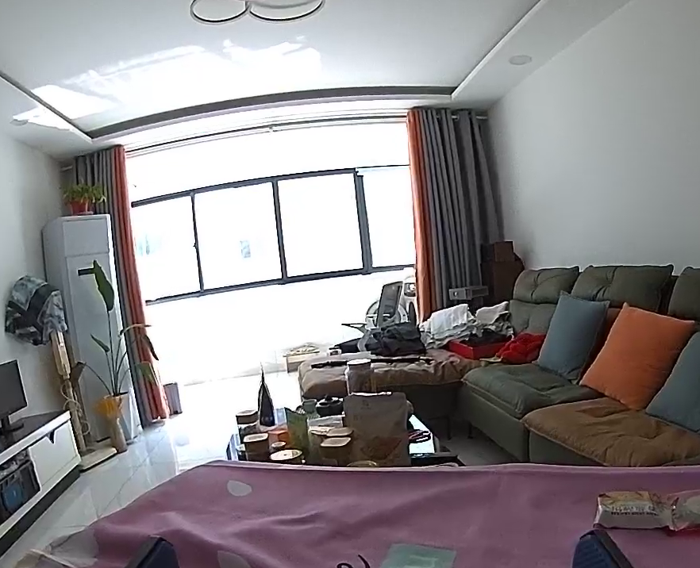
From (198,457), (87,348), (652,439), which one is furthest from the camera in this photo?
(87,348)

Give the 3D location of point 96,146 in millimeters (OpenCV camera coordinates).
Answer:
(-2016, -1225, 3486)

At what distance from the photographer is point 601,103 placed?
2.353m

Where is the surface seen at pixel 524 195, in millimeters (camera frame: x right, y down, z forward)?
(1257, -701, 3427)

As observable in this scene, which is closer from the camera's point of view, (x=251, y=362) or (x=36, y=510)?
(x=36, y=510)

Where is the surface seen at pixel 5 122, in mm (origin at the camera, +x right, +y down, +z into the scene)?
(-2205, -1217, 2499)

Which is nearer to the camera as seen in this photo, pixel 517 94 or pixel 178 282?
pixel 517 94

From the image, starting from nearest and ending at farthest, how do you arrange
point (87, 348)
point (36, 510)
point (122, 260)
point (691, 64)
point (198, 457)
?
1. point (691, 64)
2. point (36, 510)
3. point (198, 457)
4. point (87, 348)
5. point (122, 260)

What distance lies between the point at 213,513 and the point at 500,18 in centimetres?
288.9

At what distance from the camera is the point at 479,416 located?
2.131m

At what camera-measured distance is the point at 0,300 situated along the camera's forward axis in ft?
8.255

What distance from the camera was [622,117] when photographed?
2177 mm

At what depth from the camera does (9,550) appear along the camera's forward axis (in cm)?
156.2

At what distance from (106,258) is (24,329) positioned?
33.09 inches

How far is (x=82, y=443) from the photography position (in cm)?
276.4

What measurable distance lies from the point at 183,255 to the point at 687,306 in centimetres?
466.9

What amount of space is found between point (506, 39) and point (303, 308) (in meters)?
3.374

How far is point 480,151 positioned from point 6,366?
3.744 meters

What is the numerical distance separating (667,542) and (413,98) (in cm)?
378.1

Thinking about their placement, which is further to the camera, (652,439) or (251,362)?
(251,362)

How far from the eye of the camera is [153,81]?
2.790 meters

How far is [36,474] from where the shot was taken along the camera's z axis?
1.993 metres

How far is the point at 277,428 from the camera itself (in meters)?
1.399
